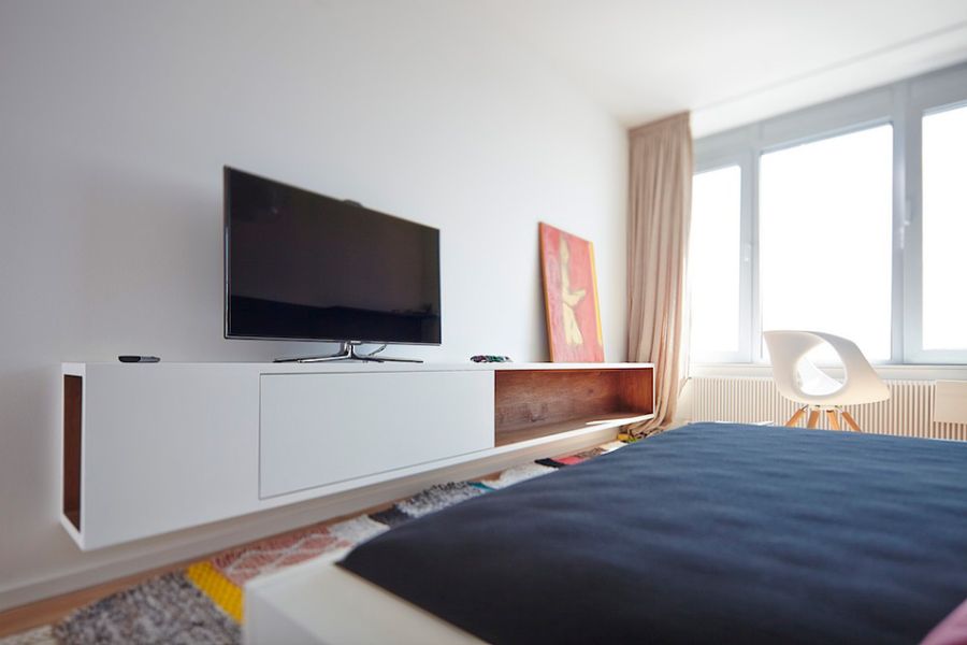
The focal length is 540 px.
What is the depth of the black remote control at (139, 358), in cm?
142.2
